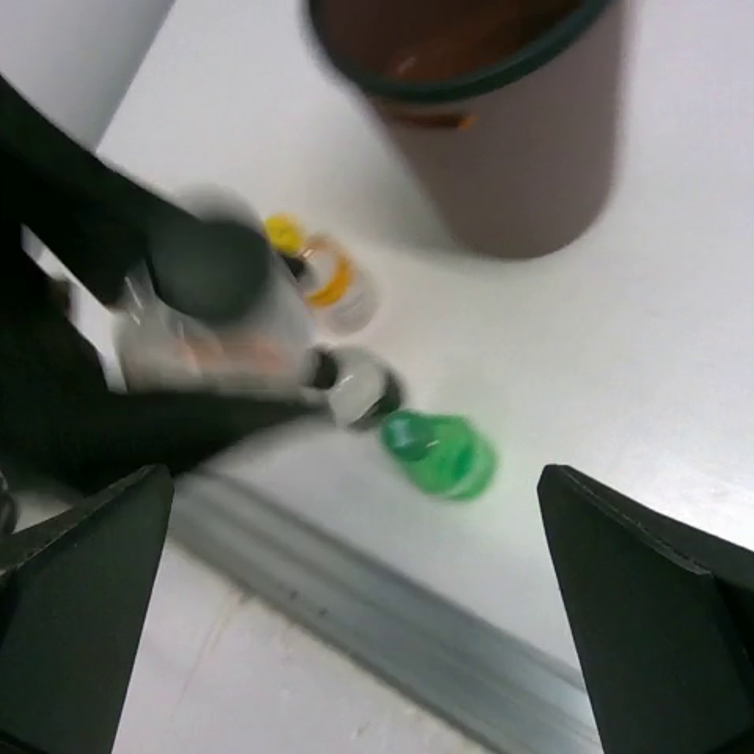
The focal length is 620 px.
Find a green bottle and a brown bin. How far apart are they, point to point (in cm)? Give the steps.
Green bottle: at (442, 454), depth ≈ 38.8 cm
Brown bin: at (495, 93), depth ≈ 31.8 cm
Gap in the image plane ≈ 19.6 cm
Depth gap = 38.8 - 31.8 = 7.0 cm
Total distance = √(gap in the image plane² + depth gap²) = √(19.6² + 7.0²) = 20.8 cm
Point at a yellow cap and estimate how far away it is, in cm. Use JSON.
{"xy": [285, 231], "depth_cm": 46.3}
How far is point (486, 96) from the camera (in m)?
0.320
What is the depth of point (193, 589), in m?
0.568
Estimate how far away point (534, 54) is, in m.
0.302
